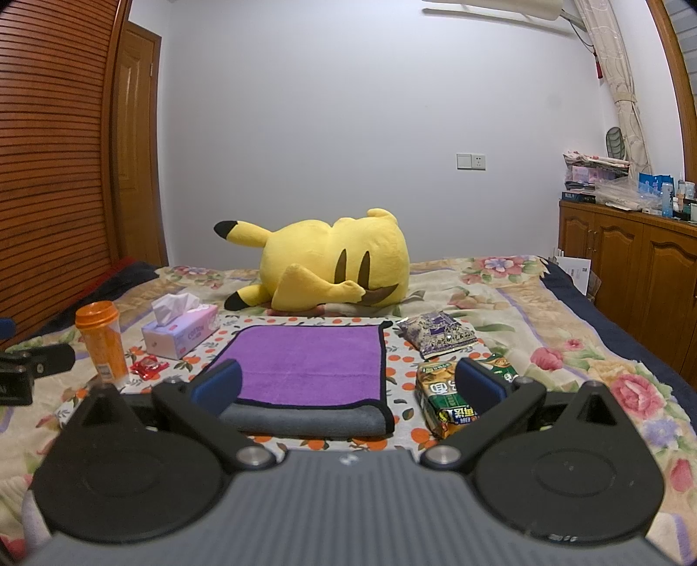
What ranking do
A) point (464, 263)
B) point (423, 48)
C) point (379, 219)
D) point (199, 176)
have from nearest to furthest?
point (379, 219)
point (464, 263)
point (423, 48)
point (199, 176)

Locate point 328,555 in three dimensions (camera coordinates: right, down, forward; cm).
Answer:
(-0.3, 3.7, 3.3)

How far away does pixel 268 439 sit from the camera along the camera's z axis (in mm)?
345

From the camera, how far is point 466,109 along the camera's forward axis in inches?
62.14

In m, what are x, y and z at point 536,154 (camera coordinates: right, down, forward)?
(1.125, -0.784, 1.590)

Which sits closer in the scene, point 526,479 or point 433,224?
point 526,479

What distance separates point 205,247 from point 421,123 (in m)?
1.548

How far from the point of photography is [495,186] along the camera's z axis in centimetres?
168.6

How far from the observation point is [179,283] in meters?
0.994

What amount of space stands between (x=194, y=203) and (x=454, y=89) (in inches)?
69.50

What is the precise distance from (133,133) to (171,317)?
171.8 cm

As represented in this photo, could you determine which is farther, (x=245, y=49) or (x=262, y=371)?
(x=245, y=49)

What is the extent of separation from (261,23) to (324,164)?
3.632 ft

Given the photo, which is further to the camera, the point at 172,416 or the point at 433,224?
the point at 433,224

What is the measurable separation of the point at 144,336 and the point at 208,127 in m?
1.711

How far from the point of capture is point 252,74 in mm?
1622

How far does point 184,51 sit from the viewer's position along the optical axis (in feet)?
5.184

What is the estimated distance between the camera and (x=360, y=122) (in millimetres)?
1670

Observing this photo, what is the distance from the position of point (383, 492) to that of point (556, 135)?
2173 millimetres

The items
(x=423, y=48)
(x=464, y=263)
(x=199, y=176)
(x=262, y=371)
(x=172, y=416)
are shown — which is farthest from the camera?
(x=199, y=176)

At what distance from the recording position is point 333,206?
5.980ft

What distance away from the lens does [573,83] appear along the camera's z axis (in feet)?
4.588

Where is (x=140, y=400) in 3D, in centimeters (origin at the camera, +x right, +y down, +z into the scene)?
(-6.2, 3.4, 7.7)
